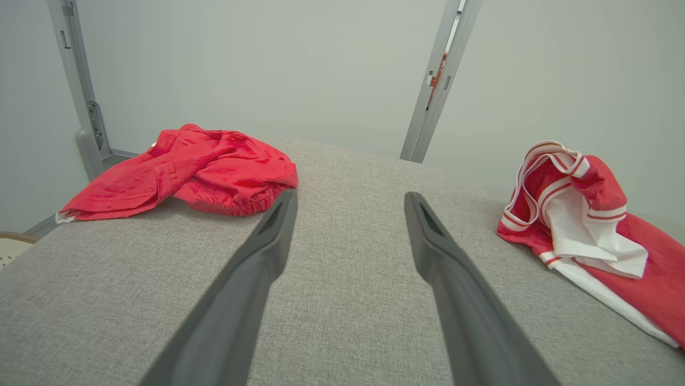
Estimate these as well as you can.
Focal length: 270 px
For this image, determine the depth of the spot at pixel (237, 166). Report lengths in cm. 28.7
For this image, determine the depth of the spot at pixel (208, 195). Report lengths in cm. 26.3
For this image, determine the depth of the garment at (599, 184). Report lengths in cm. 26.1
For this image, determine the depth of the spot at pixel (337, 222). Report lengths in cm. 30.0
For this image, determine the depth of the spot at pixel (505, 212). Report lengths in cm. 31.8
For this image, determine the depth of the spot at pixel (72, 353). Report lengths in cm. 16.4
